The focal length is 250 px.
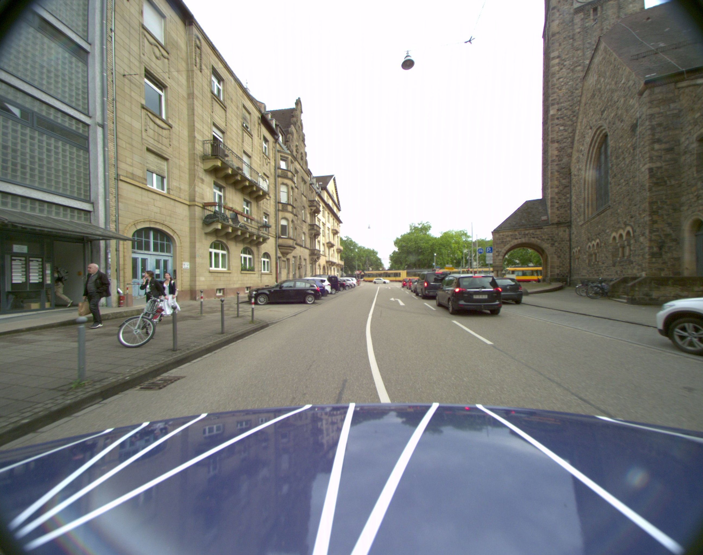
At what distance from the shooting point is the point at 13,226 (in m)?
6.27

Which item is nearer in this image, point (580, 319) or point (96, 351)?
point (96, 351)

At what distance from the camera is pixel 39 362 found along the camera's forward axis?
4.54 meters

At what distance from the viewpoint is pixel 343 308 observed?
13.5 meters

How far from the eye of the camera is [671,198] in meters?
11.7

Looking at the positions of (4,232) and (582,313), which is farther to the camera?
(582,313)

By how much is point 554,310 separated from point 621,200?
10093 mm

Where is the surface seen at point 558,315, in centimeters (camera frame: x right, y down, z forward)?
(847, 143, 1018)

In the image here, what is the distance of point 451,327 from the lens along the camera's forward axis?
8062mm

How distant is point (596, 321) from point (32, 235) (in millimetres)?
18850

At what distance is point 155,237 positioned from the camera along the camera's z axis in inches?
514

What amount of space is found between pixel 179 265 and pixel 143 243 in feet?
7.92

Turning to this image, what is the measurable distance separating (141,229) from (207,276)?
163 inches

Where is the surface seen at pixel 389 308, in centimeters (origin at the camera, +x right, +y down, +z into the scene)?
(195, 151, 1329)

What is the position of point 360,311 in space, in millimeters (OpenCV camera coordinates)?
(372, 1549, 12274)

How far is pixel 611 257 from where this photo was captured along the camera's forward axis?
16.2 metres

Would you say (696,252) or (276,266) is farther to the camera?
(276,266)

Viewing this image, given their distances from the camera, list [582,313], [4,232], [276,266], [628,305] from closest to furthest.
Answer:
[4,232] < [582,313] < [628,305] < [276,266]

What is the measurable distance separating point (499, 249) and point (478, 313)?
79.8 ft

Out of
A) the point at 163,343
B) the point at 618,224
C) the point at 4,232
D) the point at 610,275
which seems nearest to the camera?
the point at 163,343

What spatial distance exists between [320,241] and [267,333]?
118 feet

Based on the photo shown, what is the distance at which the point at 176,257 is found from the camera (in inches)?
508

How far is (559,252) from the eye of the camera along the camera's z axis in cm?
2625
